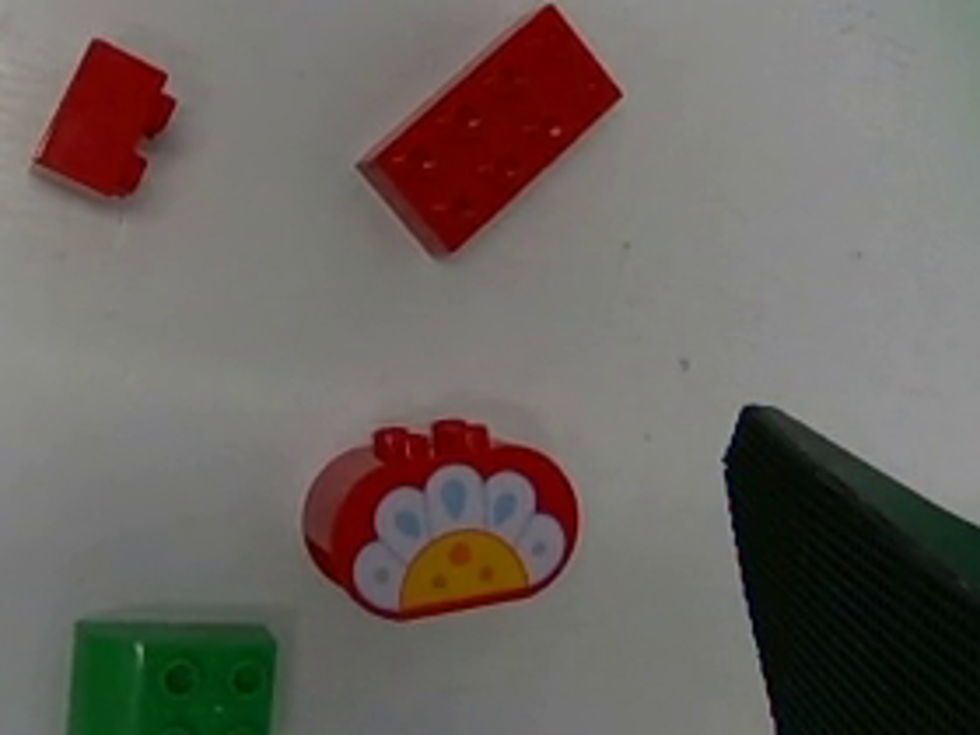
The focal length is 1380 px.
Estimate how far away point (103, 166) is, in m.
0.311
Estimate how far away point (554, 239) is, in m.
0.370
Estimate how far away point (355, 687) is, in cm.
35.4
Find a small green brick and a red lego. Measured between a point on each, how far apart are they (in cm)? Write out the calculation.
Small green brick: pixel (169, 698), depth ≈ 32.1 cm
Red lego: pixel (519, 110), depth ≈ 34.7 cm
Offset across the image ≈ 16.4 cm
Depth offset = 34.7 - 32.1 = 2.6 cm
Straight-line distance = √(offset across the image² + depth offset²) = √(16.4² + 2.6²) = 16.6 cm
